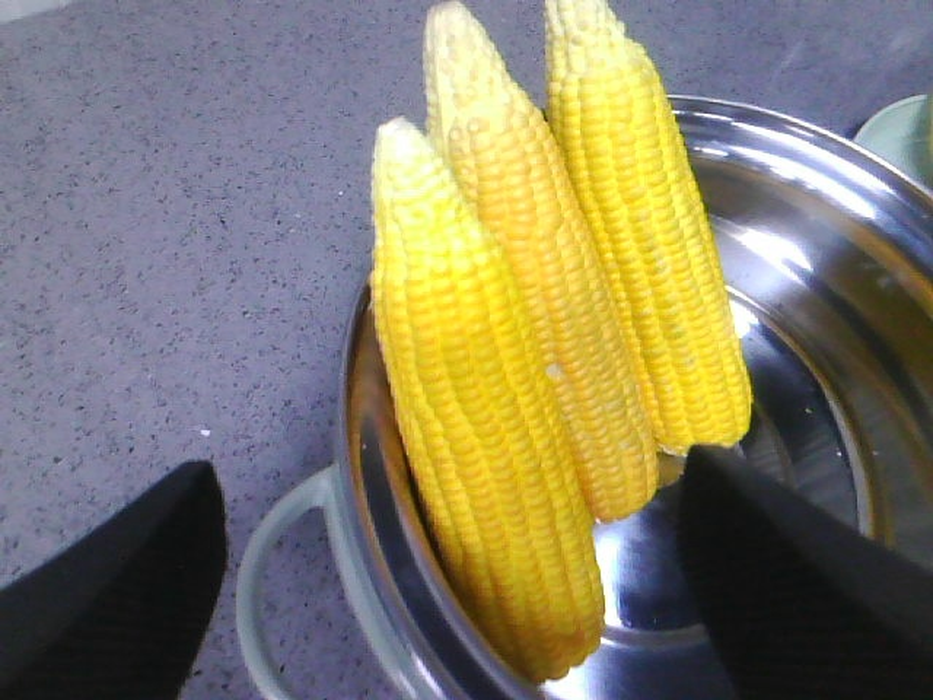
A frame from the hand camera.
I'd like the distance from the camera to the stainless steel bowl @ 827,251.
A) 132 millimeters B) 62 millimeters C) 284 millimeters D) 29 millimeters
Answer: C)
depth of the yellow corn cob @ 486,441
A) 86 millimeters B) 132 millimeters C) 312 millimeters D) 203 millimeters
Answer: D)
